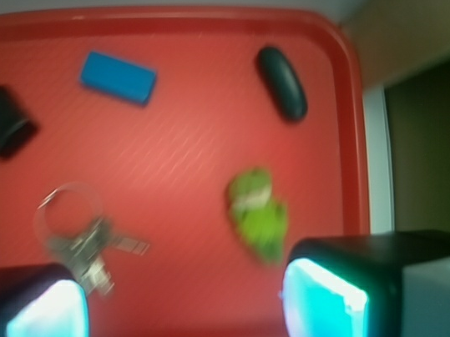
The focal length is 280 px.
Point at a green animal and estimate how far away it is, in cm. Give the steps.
Location: (260, 217)
Edge pixels: (236, 229), (285, 205)
Size in the image = sqrt((285 - 236)^2 + (229 - 205)^2) = 55 px
Physical size ≈ 4.3 cm
Depth = focal length * physical size / size in the image = 280 * 4.3 / 55 = 21.9 cm
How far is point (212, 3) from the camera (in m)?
0.226
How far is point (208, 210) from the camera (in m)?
0.236
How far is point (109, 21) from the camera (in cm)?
22.4
